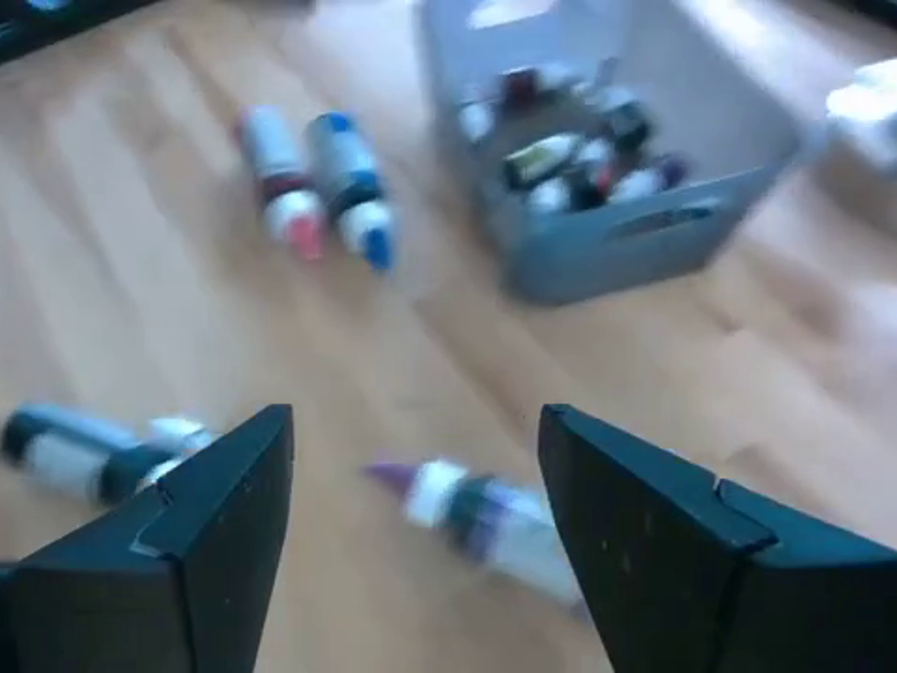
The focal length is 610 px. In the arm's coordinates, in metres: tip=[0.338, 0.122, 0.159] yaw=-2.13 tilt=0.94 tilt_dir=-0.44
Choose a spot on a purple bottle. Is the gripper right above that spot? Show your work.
Purple bottle: at (498, 522)
Going straight down, the gripper lands at: (464, 604)
Offset right in the picture ≈ 0.016 m
Offset up in the picture ≈ 0.025 m
Picture right, in the arm's axes = (cos(yaw), sin(yaw)) = (cos(-2.13), sin(-2.13)) = (-0.531, -0.848)
Picture up, in the arm's axes = (-sin(yaw), cos(yaw)) = (0.848, -0.531)
Move = offset right × picture right + offset up × picture up = 0.016 × (-0.531, -0.848) + 0.025 × (0.848, -0.531) = (0.013, -0.027) m
New position = tip + move = (0.338, 0.122) + (0.013, -0.027) = (0.351, 0.095) m
Length of the move = √(0.013² + (-0.027)²) = 0.030 m
Lined up (within 0.02 m)? 0.030 ≥ 0.02, so no
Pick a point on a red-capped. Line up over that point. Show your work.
Red-capped: at (279, 178)
Going straight down, the gripper lands at: (464, 604)
Offset right in the picture ≈ -0.088 m
Offset up in the picture ≈ 0.226 m
Picture right, in the arm's axes = (cos(yaw), sin(yaw)) = (cos(-2.13), sin(-2.13)) = (-0.531, -0.848)
Picture up, in the arm's axes = (-sin(yaw), cos(yaw)) = (0.848, -0.531)
Move = offset right × picture right + offset up × picture up = -0.088 × (-0.531, -0.848) + 0.226 × (0.848, -0.531) = (0.238, -0.045) m
New position = tip + move = (0.338, 0.122) + (0.238, -0.045) = (0.576, 0.077) m
Length of the move = √(0.238² + (-0.045)²) = 0.242 m
Lined up before moving (within 0.02 m)? 0.242 ≥ 0.02, so no
